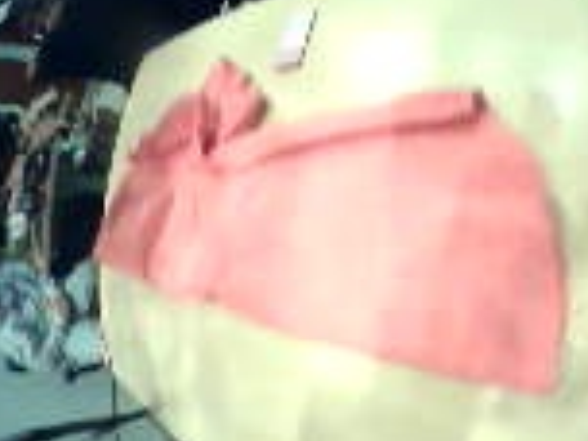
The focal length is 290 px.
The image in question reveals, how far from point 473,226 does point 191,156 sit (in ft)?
1.158

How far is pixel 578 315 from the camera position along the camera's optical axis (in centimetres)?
14.0

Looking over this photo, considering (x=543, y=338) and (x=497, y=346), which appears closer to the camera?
(x=543, y=338)

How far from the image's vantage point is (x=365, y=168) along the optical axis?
0.263m

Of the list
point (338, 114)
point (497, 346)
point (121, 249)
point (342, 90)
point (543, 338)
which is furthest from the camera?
point (121, 249)

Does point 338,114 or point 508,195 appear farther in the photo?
point 338,114

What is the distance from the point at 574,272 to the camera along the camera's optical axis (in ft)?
0.487

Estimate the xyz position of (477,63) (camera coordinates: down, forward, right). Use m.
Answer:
(-0.152, 0.220, 0.149)

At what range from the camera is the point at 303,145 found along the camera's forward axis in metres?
0.292

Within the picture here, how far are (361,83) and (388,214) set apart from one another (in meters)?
0.144

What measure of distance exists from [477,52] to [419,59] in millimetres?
55

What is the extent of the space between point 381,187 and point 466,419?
0.730 feet

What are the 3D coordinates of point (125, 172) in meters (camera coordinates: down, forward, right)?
(-0.117, 0.625, -0.364)

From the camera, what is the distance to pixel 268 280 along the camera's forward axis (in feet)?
1.010

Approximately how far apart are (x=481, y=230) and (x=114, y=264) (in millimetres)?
511

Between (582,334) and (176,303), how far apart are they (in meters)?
0.517

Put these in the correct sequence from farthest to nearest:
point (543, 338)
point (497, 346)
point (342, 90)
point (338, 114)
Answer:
point (342, 90)
point (338, 114)
point (497, 346)
point (543, 338)

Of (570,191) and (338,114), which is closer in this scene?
(570,191)

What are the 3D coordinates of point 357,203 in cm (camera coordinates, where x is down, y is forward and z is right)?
(-1.7, 26.5, 5.6)

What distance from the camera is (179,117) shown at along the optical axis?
0.396m

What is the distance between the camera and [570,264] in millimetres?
151

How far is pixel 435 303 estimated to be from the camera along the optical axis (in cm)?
21.3

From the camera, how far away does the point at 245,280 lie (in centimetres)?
32.1
